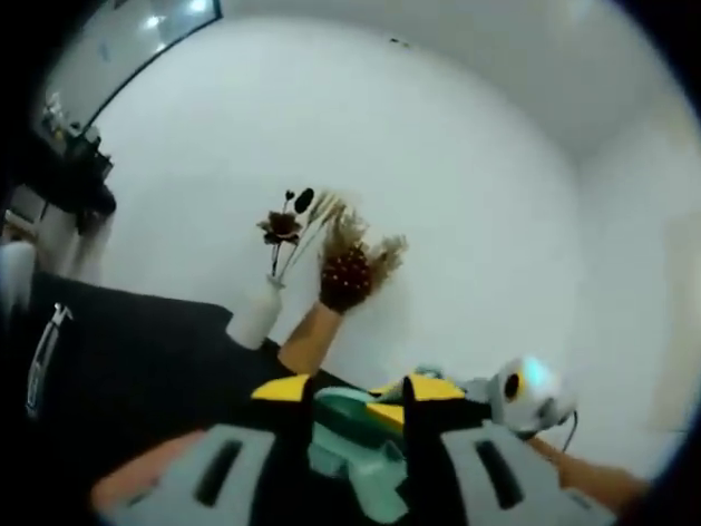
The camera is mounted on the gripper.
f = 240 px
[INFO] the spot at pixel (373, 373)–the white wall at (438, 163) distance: 26.3 inches
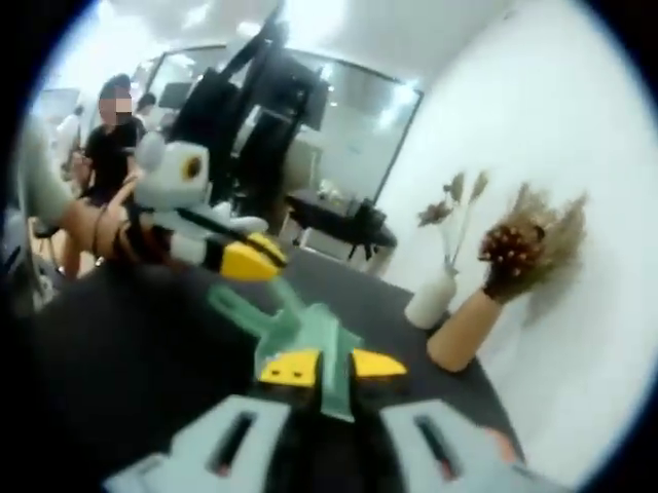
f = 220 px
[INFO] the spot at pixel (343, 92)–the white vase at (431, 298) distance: 97.1 inches
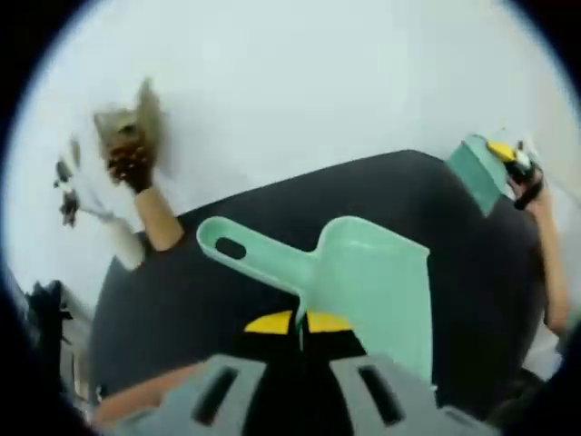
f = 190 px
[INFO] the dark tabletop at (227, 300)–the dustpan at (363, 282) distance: 7.7 inches
